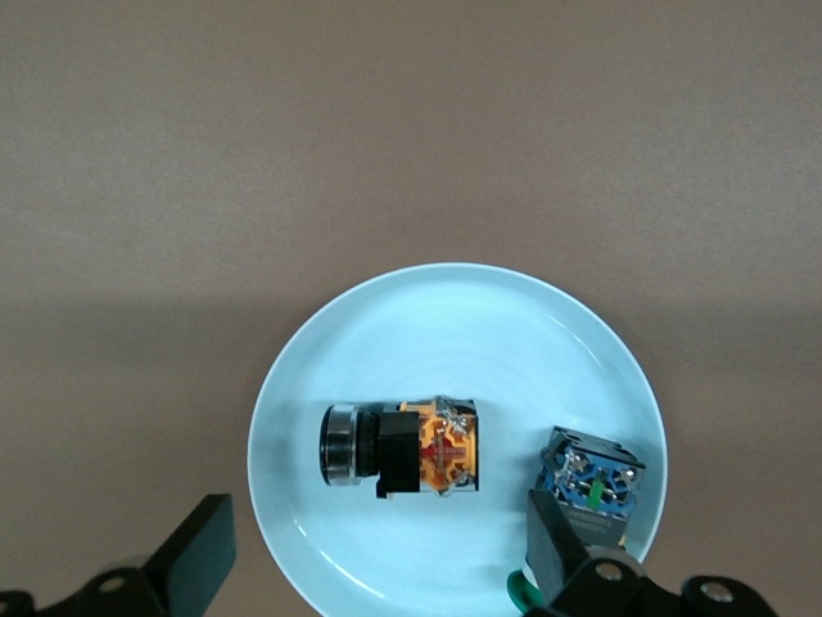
Input: Starting at the blue-and-green switch near (590,473) in the picture, which horizontal direction leads away from the orange switch near (400,447), left or right?
Output: Right.
Input: To grab the orange switch near (400,447) from the side while staying clear of the blue-and-green switch near (590,473), approach from its right or left side, camera's view?
Output: Left.
